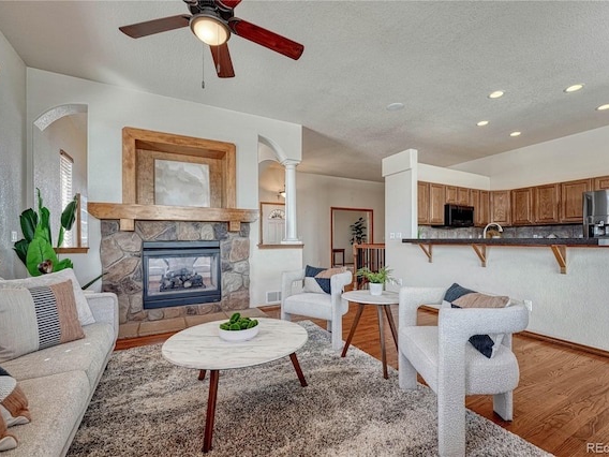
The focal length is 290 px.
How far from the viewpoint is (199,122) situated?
3885 millimetres

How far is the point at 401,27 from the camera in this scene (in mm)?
2349

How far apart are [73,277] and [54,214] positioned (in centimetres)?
267

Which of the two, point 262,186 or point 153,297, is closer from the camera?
point 153,297

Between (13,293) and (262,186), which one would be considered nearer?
(13,293)

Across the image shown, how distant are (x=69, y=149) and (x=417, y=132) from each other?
18.0ft

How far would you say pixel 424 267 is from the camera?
4.30 metres

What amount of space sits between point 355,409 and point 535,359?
186cm

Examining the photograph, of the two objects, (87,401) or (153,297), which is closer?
(87,401)

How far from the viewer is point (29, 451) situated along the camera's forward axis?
0.97 metres

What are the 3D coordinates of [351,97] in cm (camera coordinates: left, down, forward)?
(-58, -161, 357)

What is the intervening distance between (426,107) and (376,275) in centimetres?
257

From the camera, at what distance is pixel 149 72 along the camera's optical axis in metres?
3.13

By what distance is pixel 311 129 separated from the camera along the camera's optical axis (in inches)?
185

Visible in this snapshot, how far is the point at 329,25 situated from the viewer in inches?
92.4

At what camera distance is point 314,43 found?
257 centimetres

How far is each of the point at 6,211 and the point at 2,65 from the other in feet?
4.16

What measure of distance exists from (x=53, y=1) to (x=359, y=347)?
12.3ft

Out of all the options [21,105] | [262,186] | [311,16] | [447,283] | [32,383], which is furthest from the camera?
[262,186]

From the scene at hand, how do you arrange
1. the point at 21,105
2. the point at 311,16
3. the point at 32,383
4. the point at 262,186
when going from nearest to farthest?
1. the point at 32,383
2. the point at 311,16
3. the point at 21,105
4. the point at 262,186

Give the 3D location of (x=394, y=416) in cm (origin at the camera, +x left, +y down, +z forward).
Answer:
(-53, 110, 168)

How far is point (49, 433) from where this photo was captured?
3.52 feet

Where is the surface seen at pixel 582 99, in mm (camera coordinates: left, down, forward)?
(-3445, -1597, 3498)
